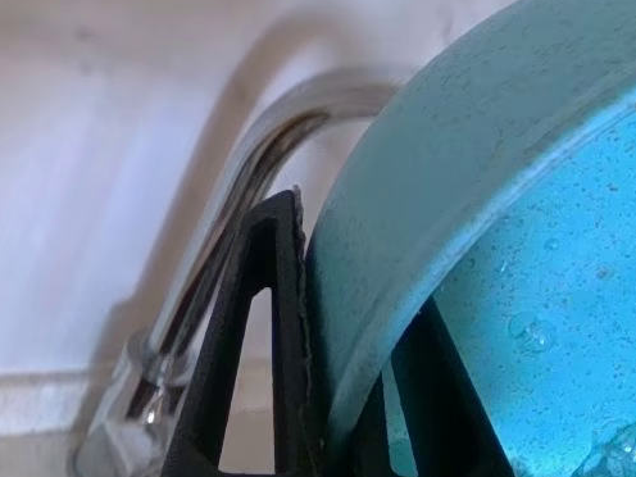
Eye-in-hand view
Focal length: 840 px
(1) Need the farther of point 596,296 and point 268,50 from the camera.
Solution: Point 268,50 is the more distant one.
(2) Check if point 521,398 is closer to camera than point 62,410. True or false?
Solution: true
(3) How far into the scene is point 621,368, counting from the camera?
Solution: 0.187 metres from the camera.
(4) Based on this photo, what's the distance between point 268,50 and point 62,410?
Solution: My estimate is 0.269 metres.
(5) Camera-to-point 586,421 range?
Solution: About 0.191 metres.
(6) Can you tell how far point 7,343 is from the camera?
Solution: Around 0.489 metres.
(7) How long would a straight line from point 621,368 to point 586,421 be?
Solution: Close to 0.014 metres.
